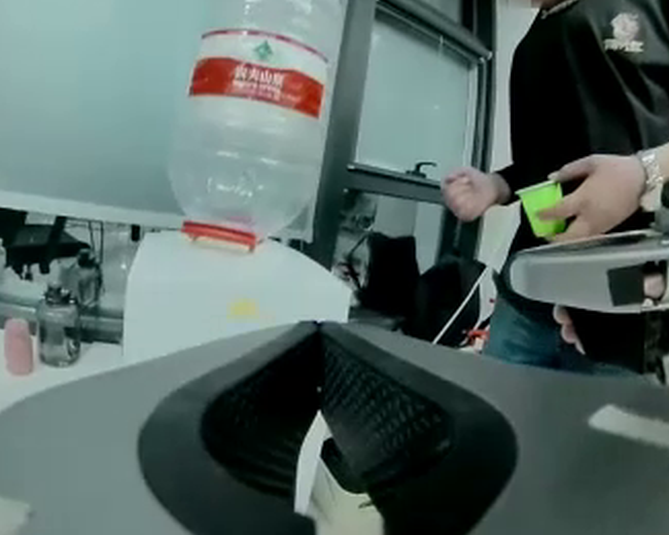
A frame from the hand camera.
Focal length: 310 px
The z-distance from the camera to the spot at pixel [439, 149] is 136 cm.
In this image, the spot at pixel [462, 140] is behind the spot at pixel [112, 326] by roughly 59 cm.
The spot at pixel [567, 326] lies at roughly 19 cm from the camera.
From the camera's viewpoint, the closer of the spot at pixel [237, 266] and the spot at pixel [431, 44] is the spot at pixel [237, 266].
The spot at pixel [476, 274] appears at a camera distance of 117 cm.
